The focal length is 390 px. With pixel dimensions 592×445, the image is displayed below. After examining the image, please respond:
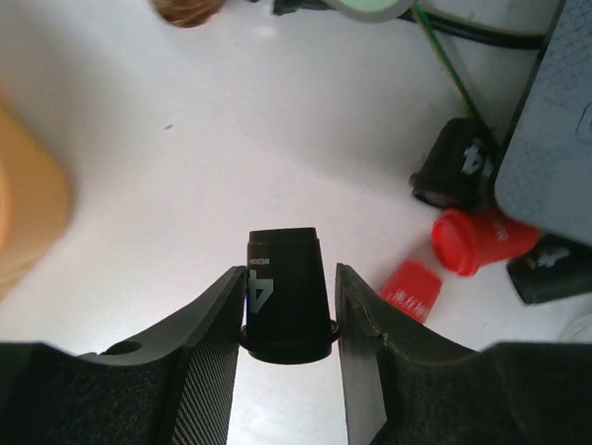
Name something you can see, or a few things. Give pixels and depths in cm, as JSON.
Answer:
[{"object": "black capsule", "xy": [285, 287], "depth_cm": 12.8}]

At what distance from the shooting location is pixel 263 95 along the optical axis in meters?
0.223

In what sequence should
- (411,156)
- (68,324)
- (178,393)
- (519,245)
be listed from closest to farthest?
(178,393)
(519,245)
(411,156)
(68,324)

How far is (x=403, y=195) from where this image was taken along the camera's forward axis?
0.220 m

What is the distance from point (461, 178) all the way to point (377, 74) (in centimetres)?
7.5

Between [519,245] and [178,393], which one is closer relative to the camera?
[178,393]

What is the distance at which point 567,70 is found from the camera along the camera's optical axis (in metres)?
0.164

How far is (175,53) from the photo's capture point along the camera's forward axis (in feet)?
0.742

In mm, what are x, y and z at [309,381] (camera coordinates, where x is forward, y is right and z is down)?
(234, 8, 96)

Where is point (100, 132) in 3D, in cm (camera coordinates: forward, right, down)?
(23.4, -11.9, -5.5)

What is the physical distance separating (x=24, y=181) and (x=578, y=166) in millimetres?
255

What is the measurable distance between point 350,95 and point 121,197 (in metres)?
0.149

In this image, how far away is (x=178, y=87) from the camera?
0.747 feet

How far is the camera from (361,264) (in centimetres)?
22.5

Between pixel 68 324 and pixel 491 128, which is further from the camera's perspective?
pixel 68 324

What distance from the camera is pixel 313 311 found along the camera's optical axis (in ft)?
0.419

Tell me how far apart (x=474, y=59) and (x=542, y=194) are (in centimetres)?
8.6

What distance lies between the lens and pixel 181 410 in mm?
63
